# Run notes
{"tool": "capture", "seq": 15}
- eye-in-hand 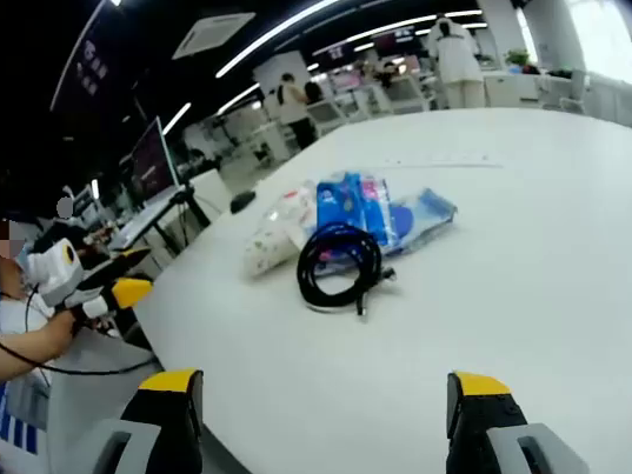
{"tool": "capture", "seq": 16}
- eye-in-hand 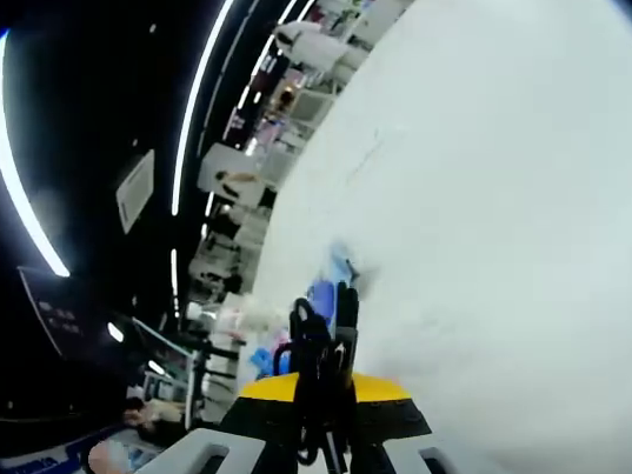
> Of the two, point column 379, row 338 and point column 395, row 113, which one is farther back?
point column 395, row 113
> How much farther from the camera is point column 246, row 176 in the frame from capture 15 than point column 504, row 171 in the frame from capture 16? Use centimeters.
438.6
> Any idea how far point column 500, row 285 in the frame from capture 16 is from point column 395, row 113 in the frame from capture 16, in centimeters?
31.1
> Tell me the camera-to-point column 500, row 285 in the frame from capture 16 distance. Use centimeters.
11.5
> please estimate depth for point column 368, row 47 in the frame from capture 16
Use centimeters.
216.9
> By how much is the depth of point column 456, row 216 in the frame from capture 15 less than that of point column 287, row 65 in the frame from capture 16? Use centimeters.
226.0
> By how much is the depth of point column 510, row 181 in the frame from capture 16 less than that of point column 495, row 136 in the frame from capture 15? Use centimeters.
35.4
